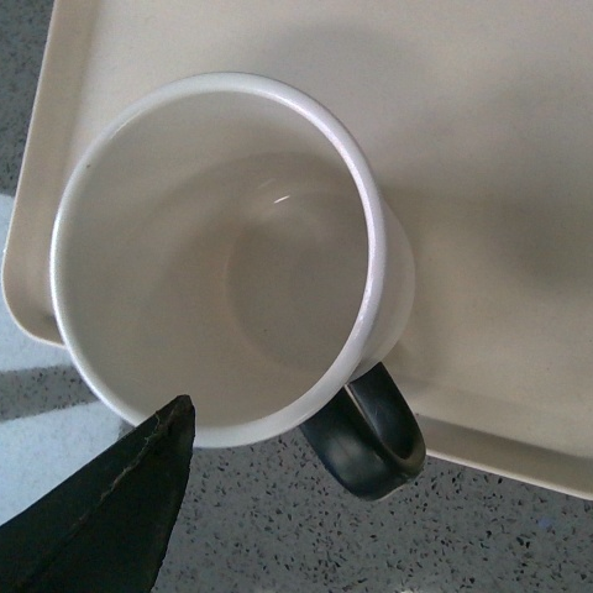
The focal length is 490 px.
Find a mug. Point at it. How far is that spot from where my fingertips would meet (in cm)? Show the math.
Where the fingertips would meet: pixel (397, 413), depth ≈ 10.0 cm
Mug: pixel (232, 260), depth ≈ 21.5 cm
Ahead = object depth − fingertip depth = 21.5 − 10.0 = 11.5 cm
Right of the fingertips ≈ -6.3 cm
Down from the fingertips ≈ -4.1 cm
Total distance = √(ahead² + right² + down²) = √(11.5² + (-6.3)² + (-4.1)²) = 13.7 cm
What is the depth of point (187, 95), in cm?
12.6
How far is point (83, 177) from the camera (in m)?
0.132
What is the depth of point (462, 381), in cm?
18.9
